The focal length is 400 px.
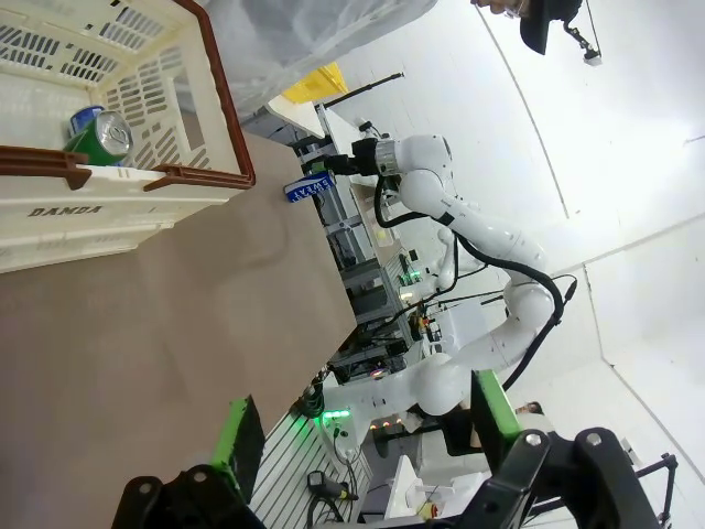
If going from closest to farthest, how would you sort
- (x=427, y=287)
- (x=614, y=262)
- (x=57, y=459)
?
(x=57, y=459)
(x=427, y=287)
(x=614, y=262)

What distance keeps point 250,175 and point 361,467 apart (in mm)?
1099

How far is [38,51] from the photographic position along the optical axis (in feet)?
0.984

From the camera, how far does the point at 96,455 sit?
1.115ft

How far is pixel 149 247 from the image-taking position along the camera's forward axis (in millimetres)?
556

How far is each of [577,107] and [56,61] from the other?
4231mm

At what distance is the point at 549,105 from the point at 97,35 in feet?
13.313

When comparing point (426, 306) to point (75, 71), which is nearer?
point (75, 71)

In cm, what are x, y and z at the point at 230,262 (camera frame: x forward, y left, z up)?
(78.9, 23.4, 2.2)

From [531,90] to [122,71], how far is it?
12.968ft

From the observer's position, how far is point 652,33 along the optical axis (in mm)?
2780

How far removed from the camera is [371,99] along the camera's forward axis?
12.390 ft

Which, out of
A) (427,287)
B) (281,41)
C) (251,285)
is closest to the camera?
(281,41)

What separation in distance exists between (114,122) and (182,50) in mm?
150

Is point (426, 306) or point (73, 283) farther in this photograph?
point (426, 306)

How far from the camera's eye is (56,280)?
0.367m

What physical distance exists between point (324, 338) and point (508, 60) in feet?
11.932

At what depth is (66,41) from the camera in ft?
1.037

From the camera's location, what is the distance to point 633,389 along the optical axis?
3148 mm

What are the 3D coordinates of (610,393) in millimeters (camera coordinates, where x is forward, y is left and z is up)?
(3292, -2677, -1218)

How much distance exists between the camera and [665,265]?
3.482 meters

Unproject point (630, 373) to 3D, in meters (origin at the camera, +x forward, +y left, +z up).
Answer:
(3.404, -3.031, -1.060)

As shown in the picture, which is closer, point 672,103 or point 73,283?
point 73,283
